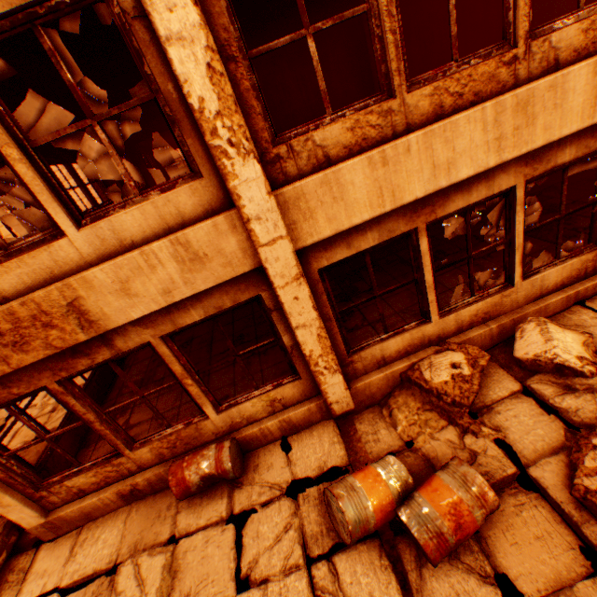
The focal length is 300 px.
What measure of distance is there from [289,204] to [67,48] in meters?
4.61

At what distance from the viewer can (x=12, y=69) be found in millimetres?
4473

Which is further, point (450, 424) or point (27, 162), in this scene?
point (450, 424)

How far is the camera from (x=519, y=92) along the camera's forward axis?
10.4 feet

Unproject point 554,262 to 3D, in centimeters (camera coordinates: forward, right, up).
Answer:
(458, 393, 55)

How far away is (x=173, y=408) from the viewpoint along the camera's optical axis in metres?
5.64

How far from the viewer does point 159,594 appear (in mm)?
3484

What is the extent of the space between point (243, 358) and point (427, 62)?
10894 mm

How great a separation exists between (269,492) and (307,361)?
1.85 m

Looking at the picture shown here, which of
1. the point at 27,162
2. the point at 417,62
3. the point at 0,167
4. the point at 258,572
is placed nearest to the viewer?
the point at 27,162

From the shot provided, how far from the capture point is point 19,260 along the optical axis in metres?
3.03

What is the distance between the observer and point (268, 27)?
7.26 meters

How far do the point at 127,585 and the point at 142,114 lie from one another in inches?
497

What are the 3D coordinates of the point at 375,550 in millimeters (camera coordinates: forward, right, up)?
(3174, 818, -2683)

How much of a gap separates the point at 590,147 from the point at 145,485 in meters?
7.79

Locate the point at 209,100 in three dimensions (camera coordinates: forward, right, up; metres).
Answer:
(2.60, -0.78, 1.73)

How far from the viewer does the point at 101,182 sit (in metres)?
11.0

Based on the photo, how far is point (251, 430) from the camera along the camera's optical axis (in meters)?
4.60

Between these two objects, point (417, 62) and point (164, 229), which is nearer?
point (164, 229)

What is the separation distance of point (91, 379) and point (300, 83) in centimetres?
996

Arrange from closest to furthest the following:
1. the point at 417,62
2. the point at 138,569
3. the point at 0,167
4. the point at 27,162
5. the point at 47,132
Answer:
the point at 27,162 → the point at 138,569 → the point at 0,167 → the point at 47,132 → the point at 417,62

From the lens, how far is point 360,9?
2758 mm

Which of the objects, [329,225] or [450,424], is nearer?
[329,225]
